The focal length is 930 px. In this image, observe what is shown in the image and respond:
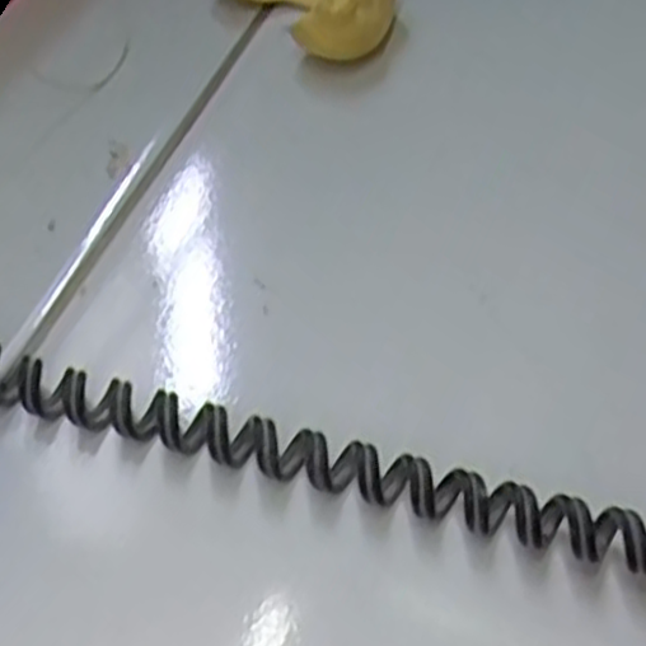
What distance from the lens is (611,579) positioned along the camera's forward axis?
21.8 cm

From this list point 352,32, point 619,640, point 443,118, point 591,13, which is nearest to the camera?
point 619,640

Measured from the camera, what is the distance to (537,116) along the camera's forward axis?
541mm

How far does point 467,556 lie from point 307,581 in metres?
0.039

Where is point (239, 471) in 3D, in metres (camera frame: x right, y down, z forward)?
(-0.021, 0.037, 0.227)

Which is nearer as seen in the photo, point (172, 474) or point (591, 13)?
point (172, 474)

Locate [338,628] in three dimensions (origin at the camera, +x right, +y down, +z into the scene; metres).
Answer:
(0.004, 0.069, 0.209)

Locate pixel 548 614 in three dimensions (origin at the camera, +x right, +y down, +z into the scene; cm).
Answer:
(5.2, 6.7, 21.4)

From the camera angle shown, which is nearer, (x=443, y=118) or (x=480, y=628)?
(x=480, y=628)

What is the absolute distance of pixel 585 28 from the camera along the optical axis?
44.9cm

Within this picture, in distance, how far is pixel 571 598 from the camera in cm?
21.6

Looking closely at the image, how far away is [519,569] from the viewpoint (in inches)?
8.64

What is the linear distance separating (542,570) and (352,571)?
0.146 feet

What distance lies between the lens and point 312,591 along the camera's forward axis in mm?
214

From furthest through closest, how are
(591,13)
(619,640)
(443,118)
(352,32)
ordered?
1. (443,118)
2. (591,13)
3. (352,32)
4. (619,640)

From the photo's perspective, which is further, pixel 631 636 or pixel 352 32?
pixel 352 32

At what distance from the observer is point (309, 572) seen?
216 millimetres

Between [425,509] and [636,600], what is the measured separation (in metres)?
0.052

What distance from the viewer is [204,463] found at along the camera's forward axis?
0.745 ft

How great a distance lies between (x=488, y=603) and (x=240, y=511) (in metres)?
0.062

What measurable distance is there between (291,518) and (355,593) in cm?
2.3

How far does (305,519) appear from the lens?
0.223 metres
